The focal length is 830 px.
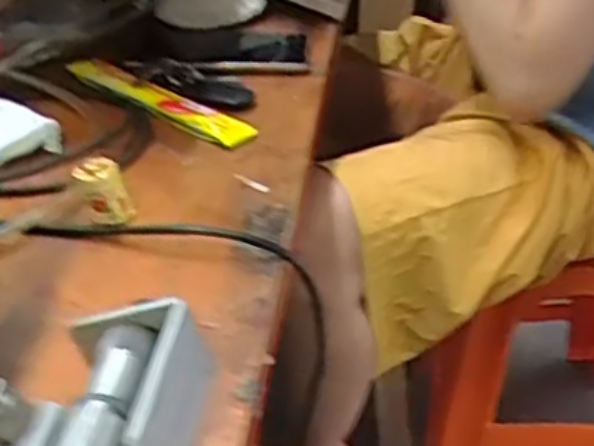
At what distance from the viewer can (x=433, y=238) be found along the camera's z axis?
749mm

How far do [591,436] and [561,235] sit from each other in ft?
1.455

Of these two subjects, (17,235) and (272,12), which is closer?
(17,235)

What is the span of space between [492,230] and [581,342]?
0.707 metres

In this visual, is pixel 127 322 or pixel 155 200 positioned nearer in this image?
pixel 127 322

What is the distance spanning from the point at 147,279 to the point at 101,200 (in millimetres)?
74

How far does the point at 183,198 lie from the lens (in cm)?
56.6

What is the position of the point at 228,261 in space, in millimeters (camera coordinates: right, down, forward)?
(-41, 23, 502)

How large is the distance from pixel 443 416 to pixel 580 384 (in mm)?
417

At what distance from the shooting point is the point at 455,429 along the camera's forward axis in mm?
1138

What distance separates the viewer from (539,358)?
4.683ft

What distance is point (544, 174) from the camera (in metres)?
0.786

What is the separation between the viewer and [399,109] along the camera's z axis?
120.0 centimetres

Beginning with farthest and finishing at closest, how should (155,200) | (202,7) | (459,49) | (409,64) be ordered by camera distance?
1. (409,64)
2. (459,49)
3. (202,7)
4. (155,200)

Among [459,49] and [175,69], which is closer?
[175,69]

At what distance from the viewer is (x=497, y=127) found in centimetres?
80.8

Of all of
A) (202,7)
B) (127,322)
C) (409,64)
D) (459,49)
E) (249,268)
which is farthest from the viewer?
(409,64)

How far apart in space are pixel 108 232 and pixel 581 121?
507 millimetres

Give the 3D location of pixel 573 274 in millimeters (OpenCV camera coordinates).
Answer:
(316, 59, 946)

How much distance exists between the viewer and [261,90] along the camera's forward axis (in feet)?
2.308

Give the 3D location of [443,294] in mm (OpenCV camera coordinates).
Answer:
(139, 68, 789)

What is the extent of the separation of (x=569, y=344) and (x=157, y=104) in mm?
972

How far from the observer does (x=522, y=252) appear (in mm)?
801
